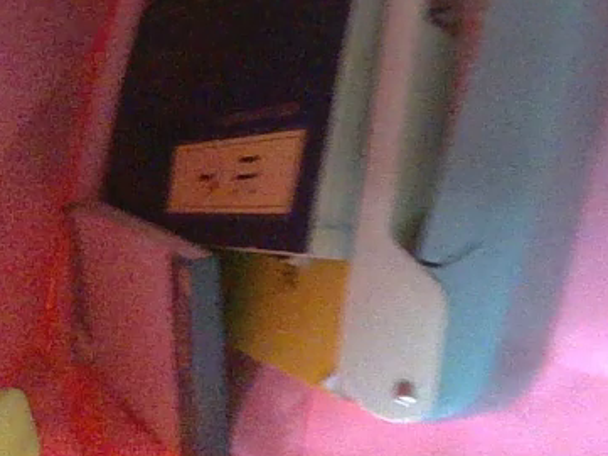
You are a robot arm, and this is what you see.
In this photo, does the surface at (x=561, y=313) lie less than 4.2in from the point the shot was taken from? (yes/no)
No.
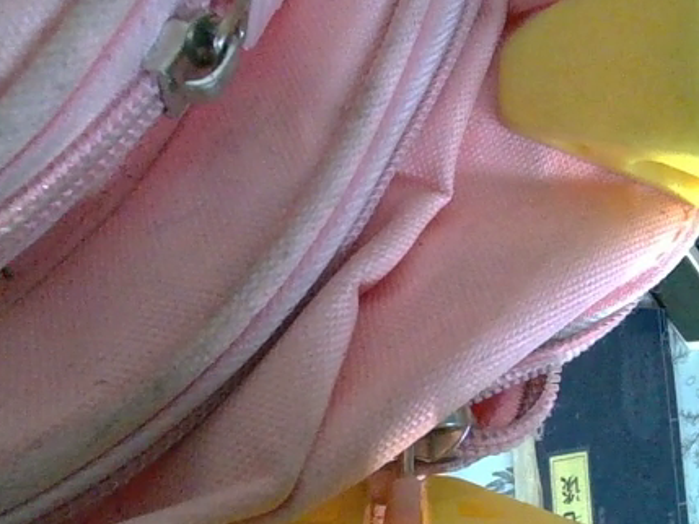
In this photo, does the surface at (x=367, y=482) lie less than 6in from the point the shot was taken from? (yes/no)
Yes.
